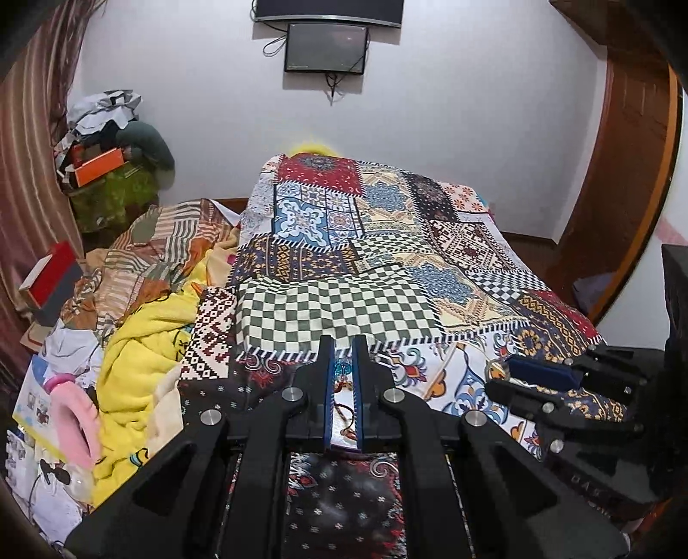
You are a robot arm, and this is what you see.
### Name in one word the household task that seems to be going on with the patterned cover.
Bedmaking

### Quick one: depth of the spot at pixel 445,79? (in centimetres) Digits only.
108.5

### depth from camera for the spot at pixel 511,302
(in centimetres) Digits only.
41.2

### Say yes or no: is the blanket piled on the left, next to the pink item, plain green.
No, it's yellow

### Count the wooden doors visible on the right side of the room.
One door

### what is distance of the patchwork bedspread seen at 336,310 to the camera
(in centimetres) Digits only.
33.4

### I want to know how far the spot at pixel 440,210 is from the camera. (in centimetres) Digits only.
71.8

